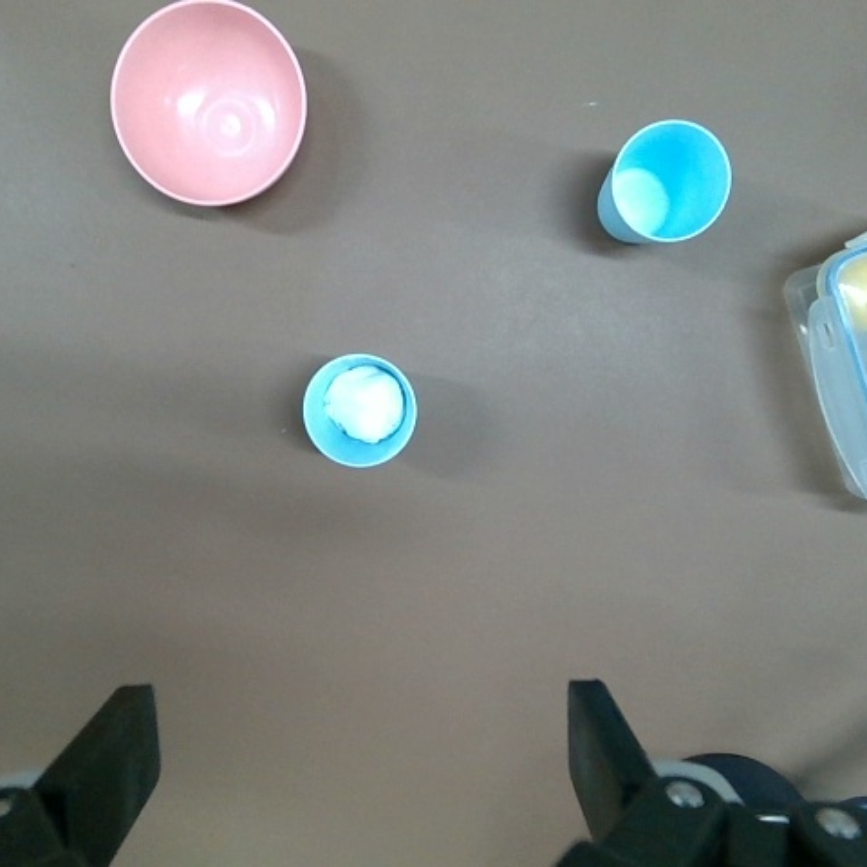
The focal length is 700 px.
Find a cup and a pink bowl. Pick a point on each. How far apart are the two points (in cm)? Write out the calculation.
Cup: at (665, 190), depth ≈ 52.3 cm
Pink bowl: at (208, 94), depth ≈ 51.4 cm
Difference in the image plane ≈ 34.8 cm
Depth difference = 52.3 - 51.4 = 0.9 cm
Straight-line distance = √(difference in the image plane² + depth difference²) = √(34.8² + 0.9²) = 34.8 cm
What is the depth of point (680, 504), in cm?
56.3
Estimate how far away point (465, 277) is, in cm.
54.1
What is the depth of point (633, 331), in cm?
54.4
